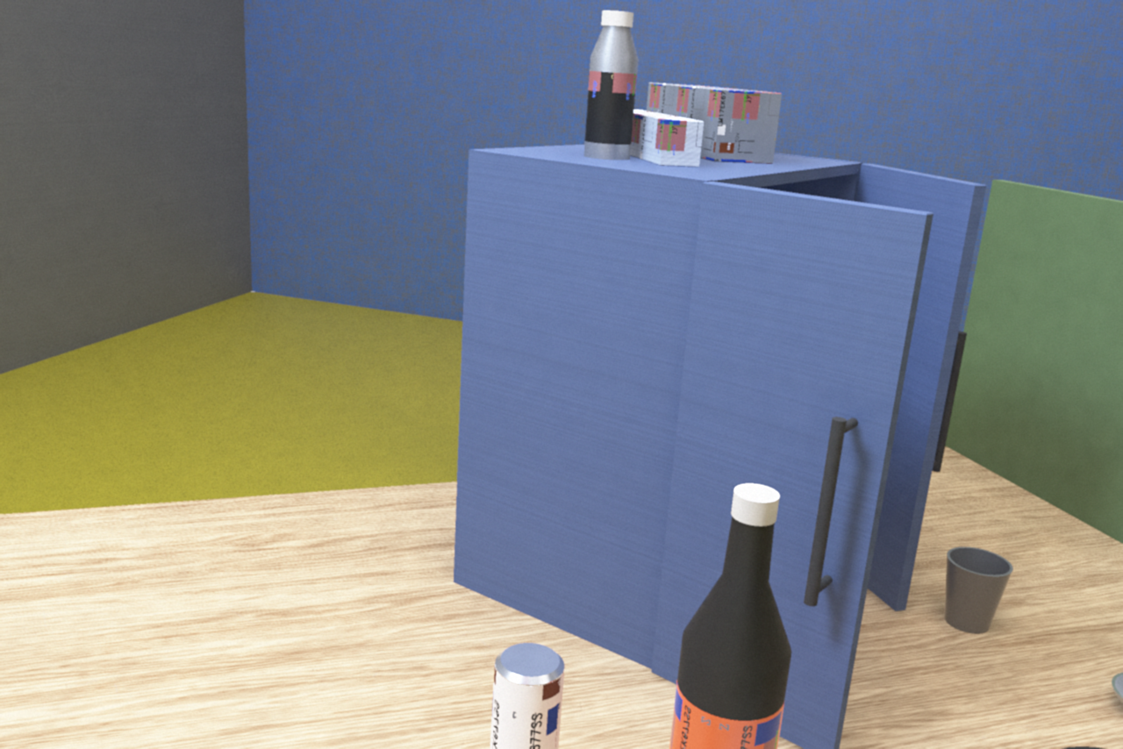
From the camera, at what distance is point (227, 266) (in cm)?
468.6

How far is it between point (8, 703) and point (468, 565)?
452 mm

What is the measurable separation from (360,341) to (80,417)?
1269 millimetres

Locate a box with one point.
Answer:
(725, 119)

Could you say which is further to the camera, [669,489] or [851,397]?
[669,489]

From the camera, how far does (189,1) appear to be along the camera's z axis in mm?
4161

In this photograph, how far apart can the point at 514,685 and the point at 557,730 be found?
6.0 centimetres

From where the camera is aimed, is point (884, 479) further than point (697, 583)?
No

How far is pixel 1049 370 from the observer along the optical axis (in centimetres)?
144.0

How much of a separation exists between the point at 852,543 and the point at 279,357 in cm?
337.9

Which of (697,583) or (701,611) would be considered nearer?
(701,611)

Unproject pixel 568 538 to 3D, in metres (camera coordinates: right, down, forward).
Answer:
(0.008, 0.166, 1.008)

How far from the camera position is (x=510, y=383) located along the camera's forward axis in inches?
39.76

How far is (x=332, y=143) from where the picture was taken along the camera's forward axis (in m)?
4.569

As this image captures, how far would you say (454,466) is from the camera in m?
2.974

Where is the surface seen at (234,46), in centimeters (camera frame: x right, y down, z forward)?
(-148.1, -148.9, 449.3)

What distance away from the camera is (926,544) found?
1.293 meters

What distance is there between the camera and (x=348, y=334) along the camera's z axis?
4.278 meters
